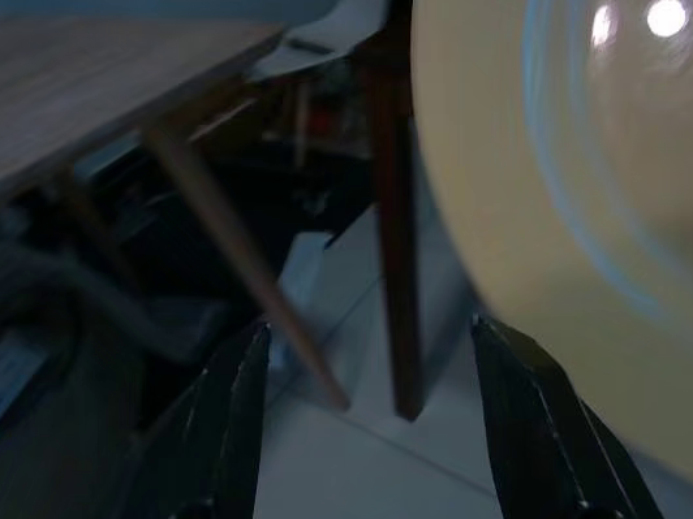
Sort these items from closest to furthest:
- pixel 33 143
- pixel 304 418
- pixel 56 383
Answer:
pixel 33 143 → pixel 56 383 → pixel 304 418

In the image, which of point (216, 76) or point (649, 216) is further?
point (216, 76)

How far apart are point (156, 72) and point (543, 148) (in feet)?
1.686

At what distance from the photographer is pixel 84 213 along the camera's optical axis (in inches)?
39.81

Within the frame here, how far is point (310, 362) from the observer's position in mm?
840

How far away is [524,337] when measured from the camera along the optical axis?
0.097m

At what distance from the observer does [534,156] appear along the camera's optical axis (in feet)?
0.498

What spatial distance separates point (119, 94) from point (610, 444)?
0.561m

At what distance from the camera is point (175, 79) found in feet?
1.775

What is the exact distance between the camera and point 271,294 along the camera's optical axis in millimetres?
775

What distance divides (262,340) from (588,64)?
11.7 centimetres

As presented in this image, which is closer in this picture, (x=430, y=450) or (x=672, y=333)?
(x=672, y=333)

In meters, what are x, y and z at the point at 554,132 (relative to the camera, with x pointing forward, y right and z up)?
(0.151, 0.058, 0.036)

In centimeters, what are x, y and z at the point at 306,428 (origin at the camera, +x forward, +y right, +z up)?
(91.4, -6.9, -29.4)

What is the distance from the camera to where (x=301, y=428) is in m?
0.916

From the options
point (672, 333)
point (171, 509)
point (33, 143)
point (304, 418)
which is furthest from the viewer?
point (304, 418)

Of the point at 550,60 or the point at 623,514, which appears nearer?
the point at 623,514

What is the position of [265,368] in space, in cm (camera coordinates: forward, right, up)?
(10.6, -1.6, -2.2)

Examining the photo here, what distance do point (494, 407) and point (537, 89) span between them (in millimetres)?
96

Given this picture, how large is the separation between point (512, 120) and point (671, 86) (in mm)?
39

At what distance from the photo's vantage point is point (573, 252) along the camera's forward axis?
0.146 meters

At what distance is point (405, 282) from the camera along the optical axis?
2.367 ft

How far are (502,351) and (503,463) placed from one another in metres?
0.019
